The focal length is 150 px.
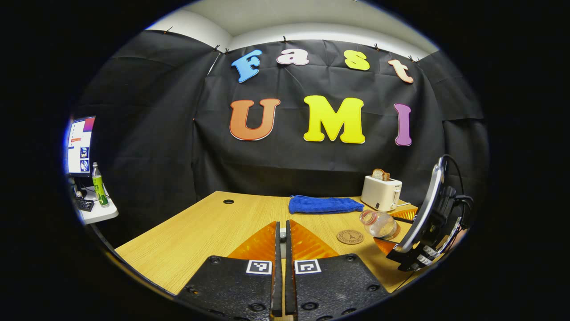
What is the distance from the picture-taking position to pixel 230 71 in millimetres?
799

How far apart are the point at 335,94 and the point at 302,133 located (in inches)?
13.35

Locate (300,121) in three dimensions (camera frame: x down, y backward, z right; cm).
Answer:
(-25.6, -72.9, 9.5)

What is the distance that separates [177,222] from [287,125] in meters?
0.71

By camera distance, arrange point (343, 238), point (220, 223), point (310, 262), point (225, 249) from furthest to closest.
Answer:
point (220, 223) → point (343, 238) → point (225, 249) → point (310, 262)

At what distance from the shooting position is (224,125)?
0.79 m

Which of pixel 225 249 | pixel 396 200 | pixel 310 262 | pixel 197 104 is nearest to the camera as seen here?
pixel 310 262

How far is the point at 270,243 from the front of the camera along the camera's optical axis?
10.1cm

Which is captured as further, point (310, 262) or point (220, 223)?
point (220, 223)

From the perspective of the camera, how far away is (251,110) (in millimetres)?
774

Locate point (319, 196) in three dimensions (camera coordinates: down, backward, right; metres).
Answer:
(0.204, -0.741, 0.199)

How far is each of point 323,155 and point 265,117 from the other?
1.321ft

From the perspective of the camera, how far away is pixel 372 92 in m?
0.65

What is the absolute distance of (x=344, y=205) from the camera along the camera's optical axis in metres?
0.56

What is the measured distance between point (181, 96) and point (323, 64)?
952mm

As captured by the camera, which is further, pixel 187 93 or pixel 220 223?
pixel 187 93

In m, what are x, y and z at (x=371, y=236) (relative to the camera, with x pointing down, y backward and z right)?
(0.265, -0.331, 0.280)

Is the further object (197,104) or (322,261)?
(197,104)

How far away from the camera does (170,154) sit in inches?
24.87

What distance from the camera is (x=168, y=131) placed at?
60.1 centimetres

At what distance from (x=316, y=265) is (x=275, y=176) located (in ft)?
2.27

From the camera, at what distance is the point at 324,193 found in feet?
2.41

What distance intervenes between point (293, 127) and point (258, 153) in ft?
0.80
